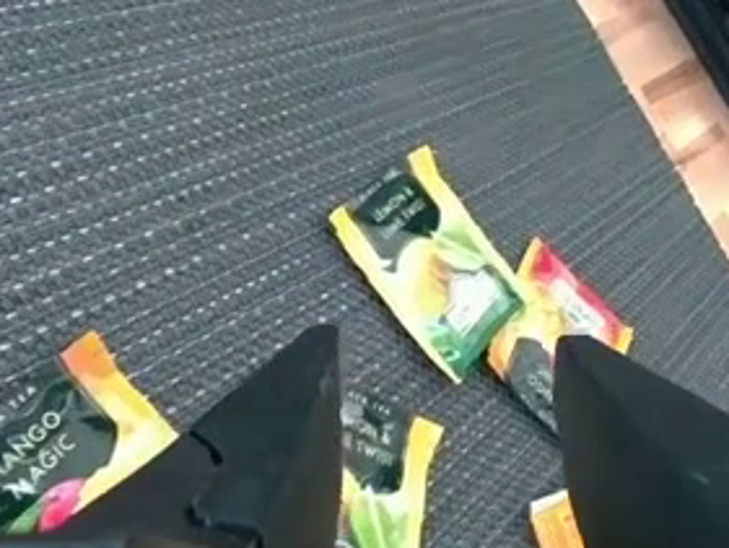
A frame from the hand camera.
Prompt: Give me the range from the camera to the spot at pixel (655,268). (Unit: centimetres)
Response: Approximately 41.7 cm.

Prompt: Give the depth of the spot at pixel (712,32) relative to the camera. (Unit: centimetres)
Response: Approximately 52.8 cm.

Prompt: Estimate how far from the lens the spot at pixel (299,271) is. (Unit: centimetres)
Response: Approximately 28.4 cm.

